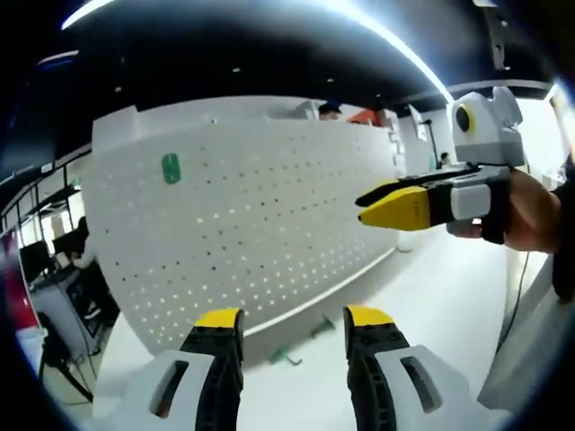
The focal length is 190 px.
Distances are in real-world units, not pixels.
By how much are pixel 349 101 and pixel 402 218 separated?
13.812 ft

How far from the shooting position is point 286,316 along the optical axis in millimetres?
349

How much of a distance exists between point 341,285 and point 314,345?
183 mm

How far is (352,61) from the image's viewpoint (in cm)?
210.3

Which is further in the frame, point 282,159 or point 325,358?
point 282,159

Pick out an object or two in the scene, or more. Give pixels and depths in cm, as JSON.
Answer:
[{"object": "pegboard", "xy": [269, 233], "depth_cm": 31.7}, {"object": "green hook", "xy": [171, 168], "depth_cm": 22.7}]

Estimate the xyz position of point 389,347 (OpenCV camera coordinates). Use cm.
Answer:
(4.0, 5.3, 5.8)

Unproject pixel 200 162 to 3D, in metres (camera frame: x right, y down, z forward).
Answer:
(-0.132, -0.082, 0.249)

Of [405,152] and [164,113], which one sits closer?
[164,113]

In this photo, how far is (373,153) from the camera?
44.0cm

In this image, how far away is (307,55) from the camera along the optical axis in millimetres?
1900

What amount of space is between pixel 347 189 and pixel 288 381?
37.6cm

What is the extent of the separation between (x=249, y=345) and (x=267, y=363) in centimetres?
5.8

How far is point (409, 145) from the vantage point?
161.69 inches

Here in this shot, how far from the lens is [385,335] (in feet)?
0.223

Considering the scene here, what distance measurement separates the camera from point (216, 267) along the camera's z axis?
27.6 centimetres

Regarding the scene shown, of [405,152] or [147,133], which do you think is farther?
[405,152]

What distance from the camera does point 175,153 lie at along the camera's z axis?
22.7 cm
